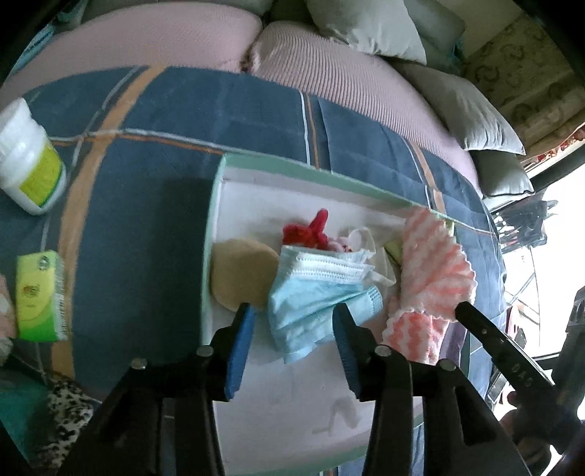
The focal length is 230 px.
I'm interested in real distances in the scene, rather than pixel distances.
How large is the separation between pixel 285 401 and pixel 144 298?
12.1cm

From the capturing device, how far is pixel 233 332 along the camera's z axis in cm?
9.2

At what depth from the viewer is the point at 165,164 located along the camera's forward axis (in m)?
0.149

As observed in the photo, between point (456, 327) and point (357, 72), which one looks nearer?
point (456, 327)

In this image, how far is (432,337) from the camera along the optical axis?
0.173 metres

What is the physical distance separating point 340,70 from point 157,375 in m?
0.501

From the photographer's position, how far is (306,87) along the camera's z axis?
0.282 m

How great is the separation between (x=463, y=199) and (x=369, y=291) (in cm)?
35.8

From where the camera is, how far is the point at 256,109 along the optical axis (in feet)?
0.665

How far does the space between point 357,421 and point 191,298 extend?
0.566 feet

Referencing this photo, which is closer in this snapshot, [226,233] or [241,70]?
[226,233]

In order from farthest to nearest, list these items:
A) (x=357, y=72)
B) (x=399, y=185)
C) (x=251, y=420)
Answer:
(x=357, y=72) > (x=399, y=185) > (x=251, y=420)

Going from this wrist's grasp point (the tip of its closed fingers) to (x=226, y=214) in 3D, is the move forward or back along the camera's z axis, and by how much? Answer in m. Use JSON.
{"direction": "forward", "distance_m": 0.028}

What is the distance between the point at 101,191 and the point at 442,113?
2.384 feet

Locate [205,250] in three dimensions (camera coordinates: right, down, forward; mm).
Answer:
(-48, -1, 120)

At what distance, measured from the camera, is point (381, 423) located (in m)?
0.045

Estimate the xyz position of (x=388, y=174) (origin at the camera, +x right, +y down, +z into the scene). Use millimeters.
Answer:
(121, -97, 250)

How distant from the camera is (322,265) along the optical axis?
0.134 m

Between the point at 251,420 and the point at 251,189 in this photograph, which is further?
the point at 251,189

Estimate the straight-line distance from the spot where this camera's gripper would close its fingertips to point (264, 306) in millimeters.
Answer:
20

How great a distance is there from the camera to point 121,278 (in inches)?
4.71

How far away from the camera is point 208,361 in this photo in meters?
0.072

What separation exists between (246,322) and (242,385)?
0.205 ft

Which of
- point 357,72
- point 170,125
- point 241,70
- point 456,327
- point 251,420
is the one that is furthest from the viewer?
point 357,72

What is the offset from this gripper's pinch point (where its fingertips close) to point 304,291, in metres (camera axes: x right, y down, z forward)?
(0.009, -0.011, 0.005)

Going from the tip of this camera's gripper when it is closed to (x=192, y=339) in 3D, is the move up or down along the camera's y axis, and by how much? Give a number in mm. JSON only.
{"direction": "down", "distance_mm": 22}

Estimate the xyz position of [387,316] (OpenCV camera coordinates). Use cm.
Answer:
(8.8, 5.8, 18.6)
